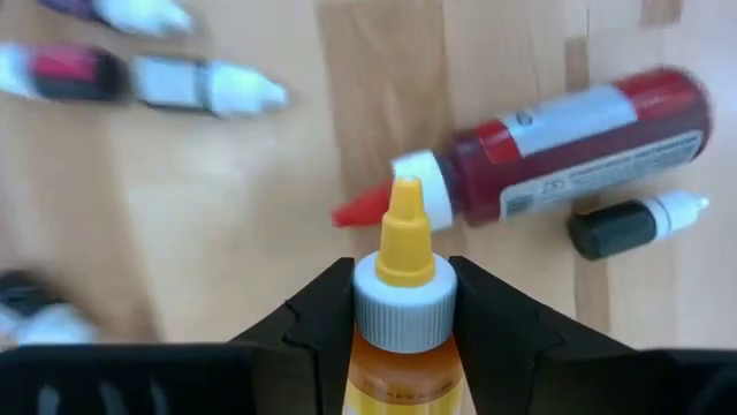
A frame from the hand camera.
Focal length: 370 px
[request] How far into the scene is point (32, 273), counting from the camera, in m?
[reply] ~0.154 m
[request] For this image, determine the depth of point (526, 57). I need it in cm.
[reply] ~13.9 cm
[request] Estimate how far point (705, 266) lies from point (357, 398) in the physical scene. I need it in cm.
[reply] ~15.9 cm
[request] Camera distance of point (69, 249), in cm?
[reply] ~15.2 cm
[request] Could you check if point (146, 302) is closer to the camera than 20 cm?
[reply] yes
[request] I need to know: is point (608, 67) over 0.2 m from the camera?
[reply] no
